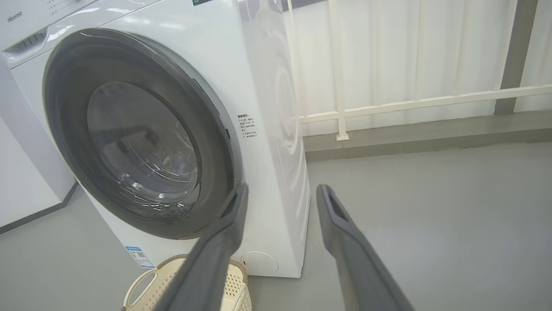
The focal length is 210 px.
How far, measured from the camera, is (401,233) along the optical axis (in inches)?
24.36

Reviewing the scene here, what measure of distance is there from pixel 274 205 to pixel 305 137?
0.815m

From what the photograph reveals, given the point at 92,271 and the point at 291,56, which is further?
the point at 291,56

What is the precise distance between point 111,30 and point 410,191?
37.74 inches

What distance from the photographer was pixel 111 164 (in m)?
0.527

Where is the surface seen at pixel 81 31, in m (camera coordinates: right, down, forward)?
(-0.340, -0.215, 0.354)

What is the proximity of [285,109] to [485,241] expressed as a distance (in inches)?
24.73

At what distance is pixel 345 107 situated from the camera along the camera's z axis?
1123 mm

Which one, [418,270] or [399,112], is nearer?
[418,270]

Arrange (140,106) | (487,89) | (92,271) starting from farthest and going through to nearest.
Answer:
(487,89)
(92,271)
(140,106)

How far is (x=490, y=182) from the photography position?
70.6 cm

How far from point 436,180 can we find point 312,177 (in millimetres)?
489

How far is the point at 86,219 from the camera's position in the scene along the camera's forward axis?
1.103m

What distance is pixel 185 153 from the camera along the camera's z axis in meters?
0.471

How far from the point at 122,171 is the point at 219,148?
1.116 ft

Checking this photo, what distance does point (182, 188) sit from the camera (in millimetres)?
530

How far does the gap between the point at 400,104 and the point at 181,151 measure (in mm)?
1052

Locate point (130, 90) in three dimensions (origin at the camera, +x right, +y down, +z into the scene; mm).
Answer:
(-287, -124, 412)

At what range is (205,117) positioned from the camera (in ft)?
1.196

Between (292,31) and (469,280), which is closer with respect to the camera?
(469,280)

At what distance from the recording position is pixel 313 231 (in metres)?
0.701

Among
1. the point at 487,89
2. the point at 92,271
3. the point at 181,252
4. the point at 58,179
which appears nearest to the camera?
the point at 181,252

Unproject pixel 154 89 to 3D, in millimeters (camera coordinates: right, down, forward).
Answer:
(-217, -117, 379)
